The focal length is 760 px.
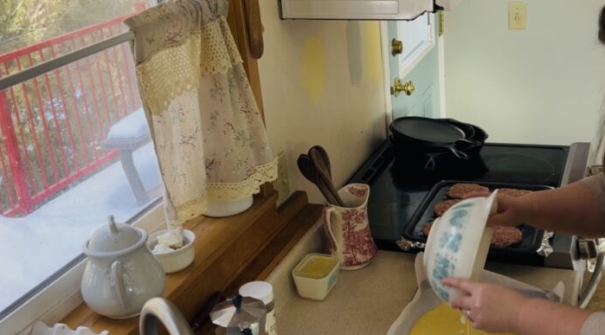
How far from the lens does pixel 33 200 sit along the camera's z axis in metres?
1.18

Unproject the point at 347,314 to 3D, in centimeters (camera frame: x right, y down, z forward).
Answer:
(9, 29, 149)

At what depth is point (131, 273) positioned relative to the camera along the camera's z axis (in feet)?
3.80

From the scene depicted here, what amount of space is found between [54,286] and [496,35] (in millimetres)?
2618

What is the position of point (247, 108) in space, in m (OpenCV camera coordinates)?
(-0.10, -0.11, 1.44)

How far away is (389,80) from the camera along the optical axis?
2.38 meters

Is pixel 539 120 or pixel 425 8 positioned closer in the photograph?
pixel 425 8

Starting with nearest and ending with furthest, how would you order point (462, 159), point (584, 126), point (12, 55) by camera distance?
1. point (12, 55)
2. point (462, 159)
3. point (584, 126)

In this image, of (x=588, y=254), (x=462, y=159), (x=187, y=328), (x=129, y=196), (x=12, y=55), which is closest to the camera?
(x=187, y=328)

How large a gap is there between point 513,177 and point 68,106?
1223mm

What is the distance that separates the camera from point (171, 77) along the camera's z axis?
4.21 feet

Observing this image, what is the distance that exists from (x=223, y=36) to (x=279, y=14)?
0.87 ft

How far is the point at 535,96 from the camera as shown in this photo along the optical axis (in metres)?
3.41

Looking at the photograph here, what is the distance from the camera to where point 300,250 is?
5.36ft

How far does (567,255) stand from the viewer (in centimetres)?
155

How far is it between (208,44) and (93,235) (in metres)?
0.40

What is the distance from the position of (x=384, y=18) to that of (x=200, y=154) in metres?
0.46

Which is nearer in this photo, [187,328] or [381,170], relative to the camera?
[187,328]

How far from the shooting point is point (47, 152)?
1.19 m

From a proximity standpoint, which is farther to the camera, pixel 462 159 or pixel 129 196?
pixel 462 159

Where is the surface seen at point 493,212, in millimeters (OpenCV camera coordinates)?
(330, 78, 1296)

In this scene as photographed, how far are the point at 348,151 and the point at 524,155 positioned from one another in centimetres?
53

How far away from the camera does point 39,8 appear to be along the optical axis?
114 centimetres
